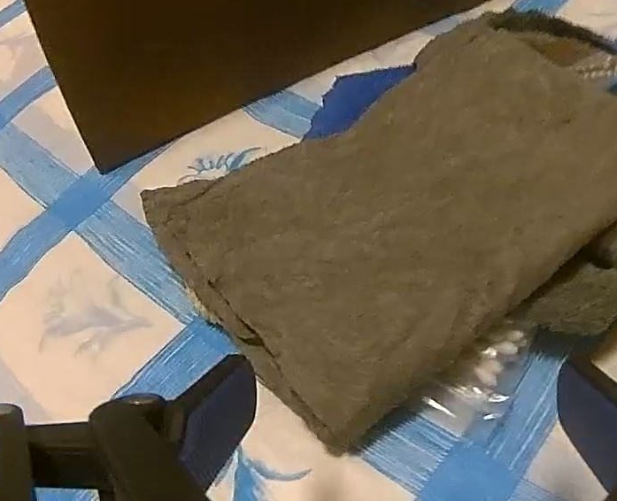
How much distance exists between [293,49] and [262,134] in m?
0.05

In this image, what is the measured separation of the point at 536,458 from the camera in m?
0.22

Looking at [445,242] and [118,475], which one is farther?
[445,242]

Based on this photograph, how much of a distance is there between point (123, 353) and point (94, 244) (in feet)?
0.21

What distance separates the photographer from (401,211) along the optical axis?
24.7 centimetres

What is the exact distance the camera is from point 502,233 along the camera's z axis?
0.23 m

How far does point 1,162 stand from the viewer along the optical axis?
360mm

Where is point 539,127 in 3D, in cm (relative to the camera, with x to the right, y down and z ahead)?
(9.0, -4.8, 24.4)

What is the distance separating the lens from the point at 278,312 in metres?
0.24

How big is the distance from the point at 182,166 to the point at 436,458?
195 millimetres

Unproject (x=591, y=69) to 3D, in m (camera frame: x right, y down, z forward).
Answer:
(0.130, -0.084, 0.276)

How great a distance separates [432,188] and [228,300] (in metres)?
0.09

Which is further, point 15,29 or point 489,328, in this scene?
point 15,29

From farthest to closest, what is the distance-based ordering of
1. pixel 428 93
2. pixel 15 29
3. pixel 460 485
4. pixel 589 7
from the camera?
pixel 15 29 → pixel 589 7 → pixel 428 93 → pixel 460 485

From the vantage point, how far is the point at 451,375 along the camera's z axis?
238 millimetres

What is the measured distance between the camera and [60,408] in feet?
0.86

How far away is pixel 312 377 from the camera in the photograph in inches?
8.92

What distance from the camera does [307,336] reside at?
23.3 centimetres

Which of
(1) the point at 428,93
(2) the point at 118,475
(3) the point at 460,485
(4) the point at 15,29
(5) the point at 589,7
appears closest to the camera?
(2) the point at 118,475

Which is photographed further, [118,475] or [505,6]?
[505,6]

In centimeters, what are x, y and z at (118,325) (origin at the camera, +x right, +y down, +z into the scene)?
(-8.5, 3.3, 28.3)

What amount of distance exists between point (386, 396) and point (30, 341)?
16.7 cm

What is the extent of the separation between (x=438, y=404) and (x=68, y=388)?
0.15 meters
